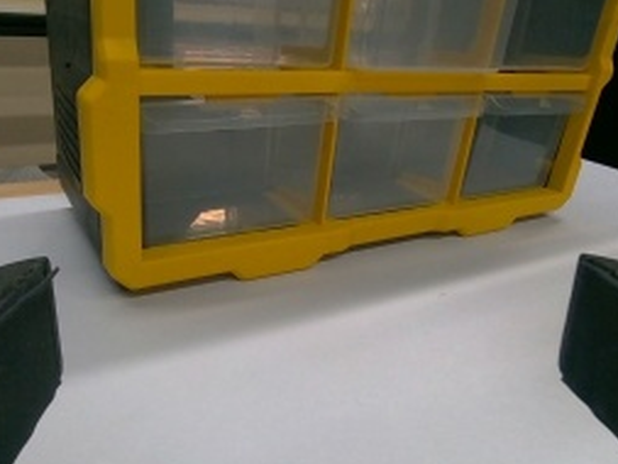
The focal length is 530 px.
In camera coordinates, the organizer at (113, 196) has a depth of 24.7 cm.
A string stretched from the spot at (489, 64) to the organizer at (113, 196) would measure 26.1 cm.
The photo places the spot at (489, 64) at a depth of 36.7 cm.
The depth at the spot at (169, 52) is 24.7 cm.
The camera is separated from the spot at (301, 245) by 32.6 cm.
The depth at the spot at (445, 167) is 39.5 cm.
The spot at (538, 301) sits 33.6 cm from the camera.
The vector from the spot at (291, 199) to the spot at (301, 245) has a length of 2.9 cm.
